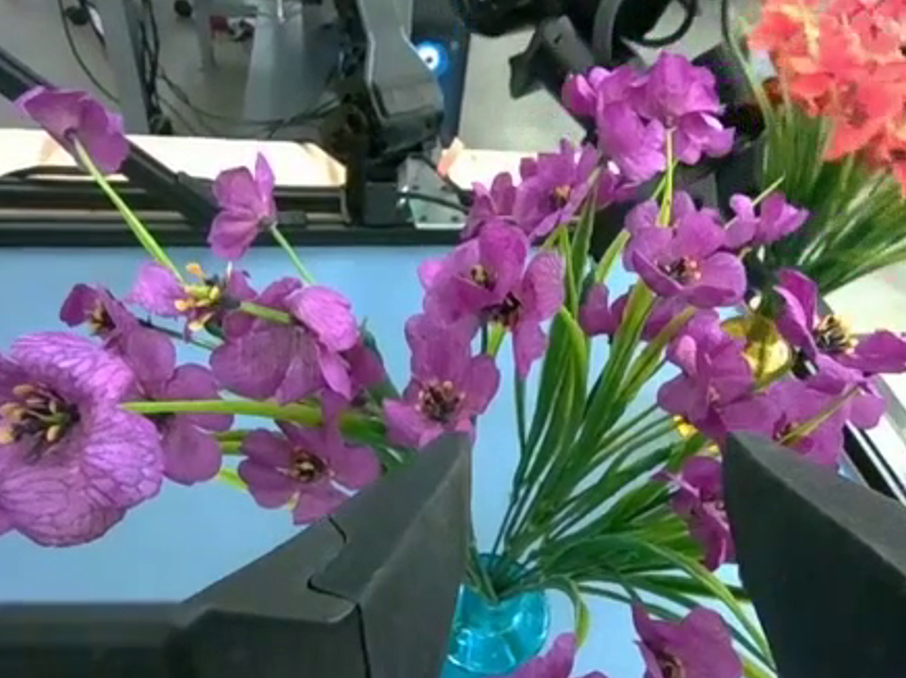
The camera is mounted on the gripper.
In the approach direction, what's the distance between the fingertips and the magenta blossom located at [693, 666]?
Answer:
3.4 centimeters from the fingertips.
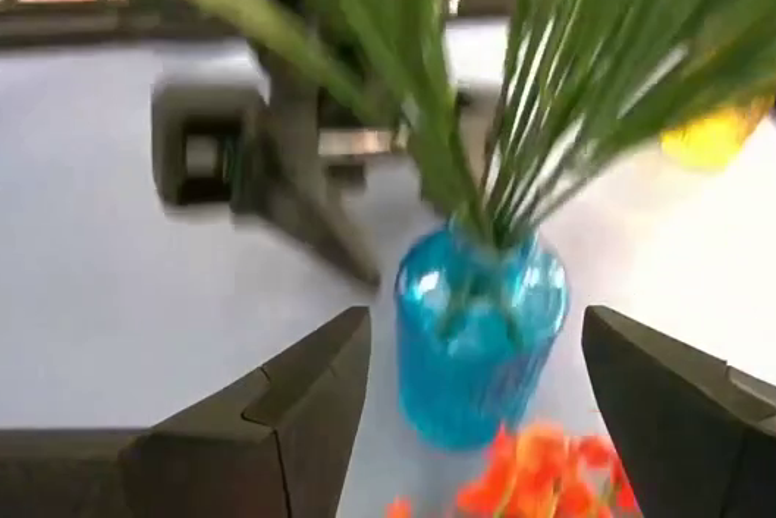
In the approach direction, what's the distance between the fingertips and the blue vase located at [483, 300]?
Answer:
3.9 centimeters from the fingertips.
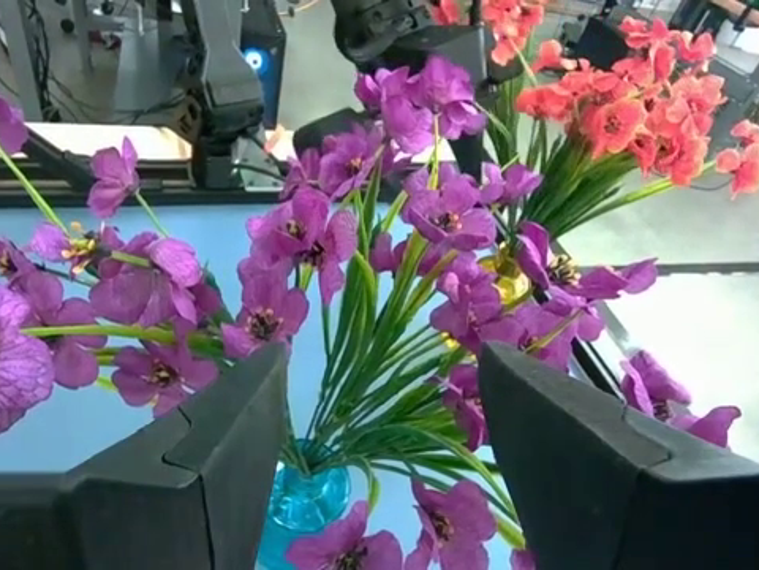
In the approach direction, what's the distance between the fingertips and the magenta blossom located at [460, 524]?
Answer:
2.7 centimeters from the fingertips.
